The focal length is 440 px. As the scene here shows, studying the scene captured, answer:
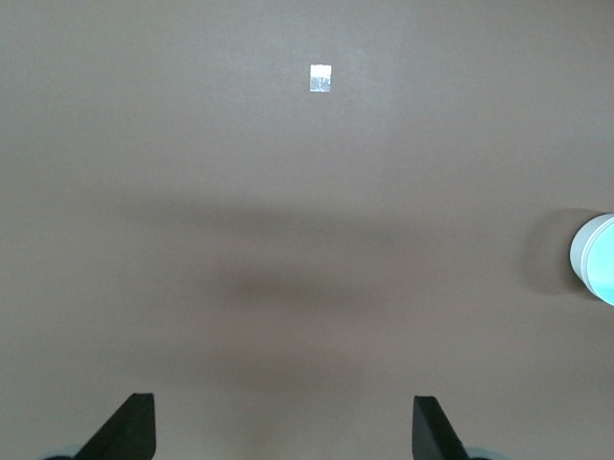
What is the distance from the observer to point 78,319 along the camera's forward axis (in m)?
0.592

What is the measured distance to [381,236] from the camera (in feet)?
1.875

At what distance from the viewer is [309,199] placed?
1.836ft

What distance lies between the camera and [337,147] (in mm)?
545

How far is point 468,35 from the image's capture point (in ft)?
1.697

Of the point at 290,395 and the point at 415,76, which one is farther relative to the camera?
the point at 290,395

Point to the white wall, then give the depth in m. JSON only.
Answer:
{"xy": [577, 260], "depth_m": 0.557}

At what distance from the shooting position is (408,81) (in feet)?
1.734

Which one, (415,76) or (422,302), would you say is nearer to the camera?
(415,76)

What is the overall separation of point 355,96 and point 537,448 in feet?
1.921

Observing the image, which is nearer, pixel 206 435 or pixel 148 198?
pixel 148 198

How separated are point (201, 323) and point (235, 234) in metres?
0.135

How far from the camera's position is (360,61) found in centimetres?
52.2

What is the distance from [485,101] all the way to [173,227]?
42.1 cm

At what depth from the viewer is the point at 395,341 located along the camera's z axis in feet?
1.988

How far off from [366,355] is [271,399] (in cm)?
15.1

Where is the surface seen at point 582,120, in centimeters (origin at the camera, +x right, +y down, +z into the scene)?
(34.5, -13.7, 54.1)

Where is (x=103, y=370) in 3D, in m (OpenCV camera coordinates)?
(-0.285, 0.196, 0.610)
